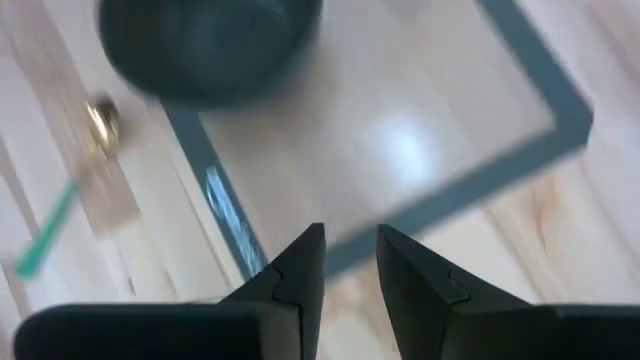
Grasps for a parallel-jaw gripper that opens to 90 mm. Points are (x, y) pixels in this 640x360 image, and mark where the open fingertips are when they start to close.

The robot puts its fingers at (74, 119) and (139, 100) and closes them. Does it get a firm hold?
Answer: Yes

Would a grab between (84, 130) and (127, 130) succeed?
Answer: No

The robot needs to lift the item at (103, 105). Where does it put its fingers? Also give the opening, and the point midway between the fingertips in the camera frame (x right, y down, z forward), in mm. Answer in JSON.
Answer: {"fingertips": [[108, 138], [114, 89]], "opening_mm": 44, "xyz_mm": [-180, -59, 276]}

